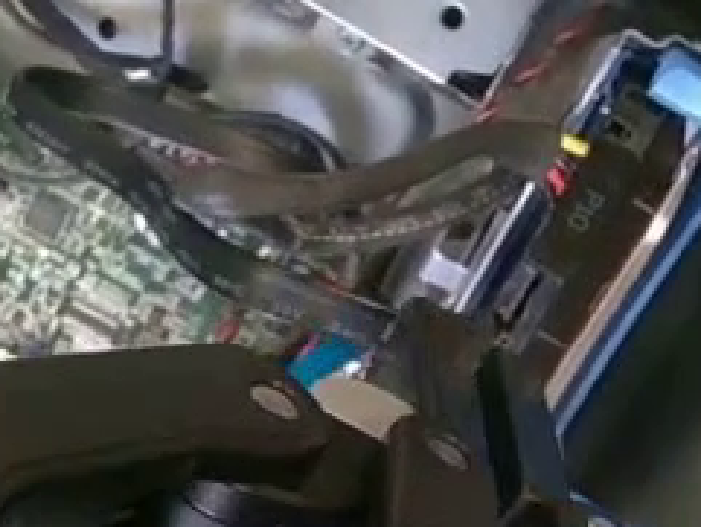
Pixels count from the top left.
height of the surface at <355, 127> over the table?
0.0 cm
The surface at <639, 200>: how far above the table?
14.0 cm
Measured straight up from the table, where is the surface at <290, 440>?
23.5 cm
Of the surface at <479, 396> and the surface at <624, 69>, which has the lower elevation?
The surface at <624, 69>
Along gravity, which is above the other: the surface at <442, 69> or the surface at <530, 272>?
The surface at <530, 272>
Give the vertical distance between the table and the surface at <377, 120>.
0.0 cm
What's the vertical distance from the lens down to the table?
33.7 cm
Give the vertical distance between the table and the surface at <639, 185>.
14.1 cm
